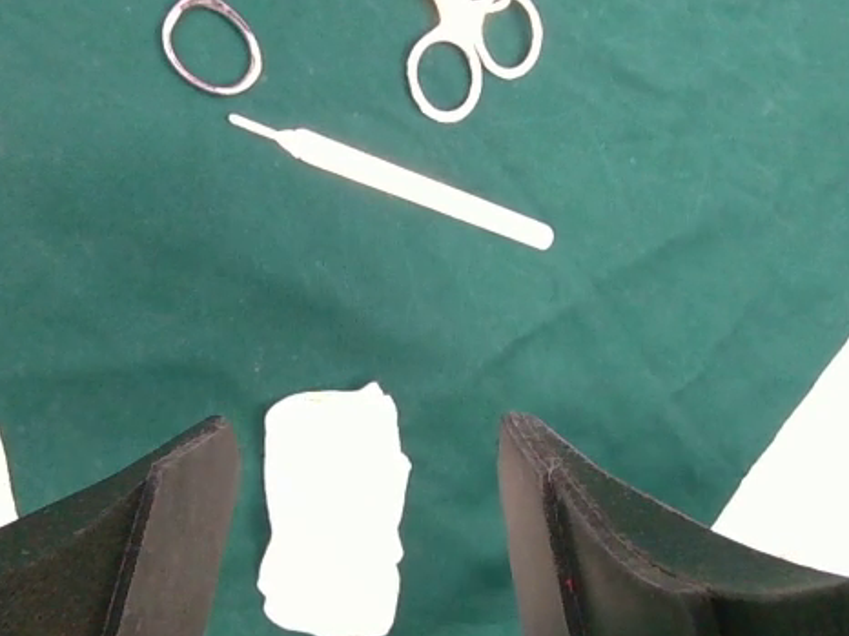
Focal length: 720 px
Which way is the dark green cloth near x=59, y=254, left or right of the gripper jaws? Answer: left
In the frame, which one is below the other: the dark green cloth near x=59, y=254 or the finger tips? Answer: the finger tips
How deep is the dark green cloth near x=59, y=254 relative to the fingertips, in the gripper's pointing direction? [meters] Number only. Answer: 0.063
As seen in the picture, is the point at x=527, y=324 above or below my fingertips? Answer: above
